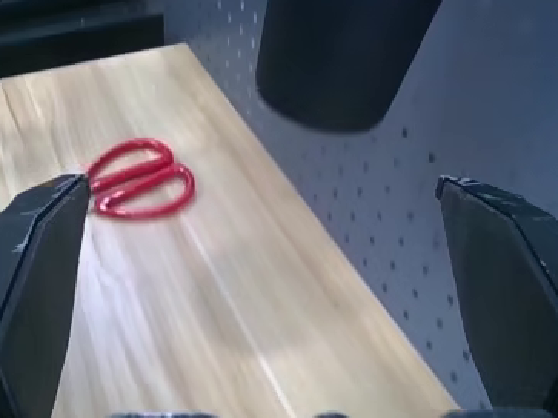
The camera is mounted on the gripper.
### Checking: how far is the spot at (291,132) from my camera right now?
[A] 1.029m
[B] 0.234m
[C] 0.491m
[C] 0.491m

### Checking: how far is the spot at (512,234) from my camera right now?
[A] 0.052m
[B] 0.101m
[B] 0.101m

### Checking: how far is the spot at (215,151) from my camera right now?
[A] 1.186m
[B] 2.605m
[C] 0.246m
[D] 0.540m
[D] 0.540m

